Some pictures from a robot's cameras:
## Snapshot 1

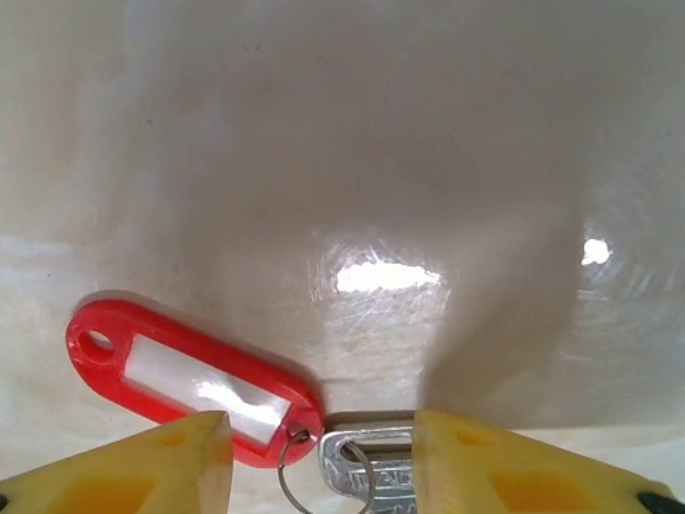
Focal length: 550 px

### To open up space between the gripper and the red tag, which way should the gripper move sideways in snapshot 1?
right

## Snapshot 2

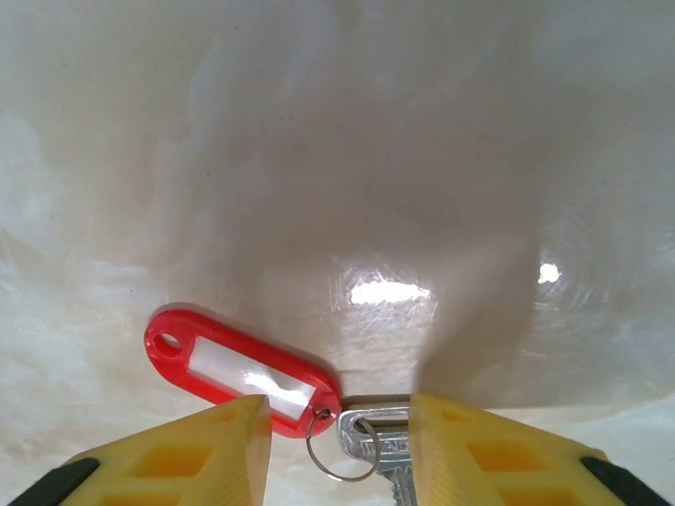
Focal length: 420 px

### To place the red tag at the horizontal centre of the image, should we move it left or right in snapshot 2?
right

